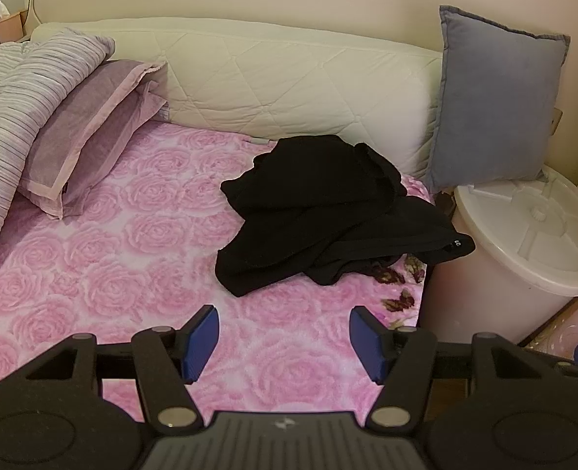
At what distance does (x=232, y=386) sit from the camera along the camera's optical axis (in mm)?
481

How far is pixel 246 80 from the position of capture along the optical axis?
83.2 centimetres

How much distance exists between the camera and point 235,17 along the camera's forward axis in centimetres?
93.6

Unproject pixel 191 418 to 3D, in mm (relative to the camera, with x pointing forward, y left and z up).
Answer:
(62, 19, -35)

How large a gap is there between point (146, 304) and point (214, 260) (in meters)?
0.145

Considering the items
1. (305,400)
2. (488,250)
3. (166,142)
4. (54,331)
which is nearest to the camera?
(305,400)

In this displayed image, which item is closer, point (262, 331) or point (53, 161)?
point (262, 331)

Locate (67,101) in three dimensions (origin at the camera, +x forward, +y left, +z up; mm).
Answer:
(702, 518, 309)

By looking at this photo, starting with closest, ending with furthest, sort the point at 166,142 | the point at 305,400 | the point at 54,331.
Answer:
the point at 305,400 → the point at 54,331 → the point at 166,142

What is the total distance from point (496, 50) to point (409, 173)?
16.83 inches

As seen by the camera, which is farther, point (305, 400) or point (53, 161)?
point (53, 161)

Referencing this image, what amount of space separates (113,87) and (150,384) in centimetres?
90.0

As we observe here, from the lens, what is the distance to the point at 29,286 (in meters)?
0.580

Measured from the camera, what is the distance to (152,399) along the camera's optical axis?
67mm

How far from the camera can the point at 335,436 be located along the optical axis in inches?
2.29

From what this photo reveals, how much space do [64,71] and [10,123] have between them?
18.9cm

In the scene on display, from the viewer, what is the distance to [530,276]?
0.717 m

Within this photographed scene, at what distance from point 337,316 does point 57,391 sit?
52.4 cm

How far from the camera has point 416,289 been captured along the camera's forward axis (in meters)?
0.612

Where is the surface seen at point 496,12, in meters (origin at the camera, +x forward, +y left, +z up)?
(0.780, -0.598, 0.629)

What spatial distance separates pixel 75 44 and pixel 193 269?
653mm

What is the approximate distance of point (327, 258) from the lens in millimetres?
599

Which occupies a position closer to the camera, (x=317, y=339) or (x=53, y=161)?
(x=317, y=339)
